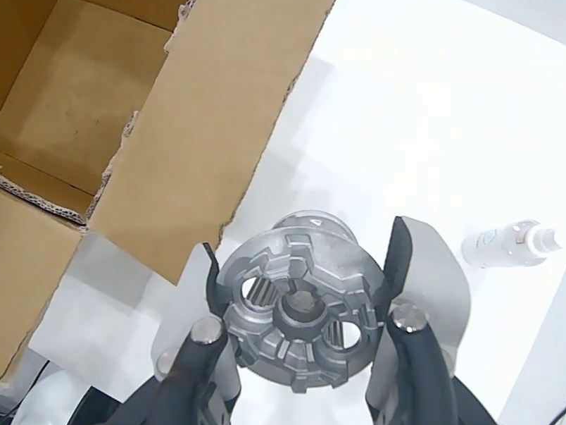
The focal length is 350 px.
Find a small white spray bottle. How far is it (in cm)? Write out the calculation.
Position in the image: (510, 244)
Endpoints: (504, 226), (516, 266)
Apparent size = sqrt((516 - 504)**2 + (266 - 226)**2) = 42 px
Physical size ~ 3.6 cm
Distance = focal length * physical size / apparent size = 350 * 3.6 / 42 = 30.0 cm
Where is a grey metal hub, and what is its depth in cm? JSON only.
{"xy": [298, 308], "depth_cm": 11.7}
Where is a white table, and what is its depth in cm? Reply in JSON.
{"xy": [439, 104], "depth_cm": 38.4}
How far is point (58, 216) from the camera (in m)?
0.236
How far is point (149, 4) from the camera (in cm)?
35.9
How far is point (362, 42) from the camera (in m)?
0.395
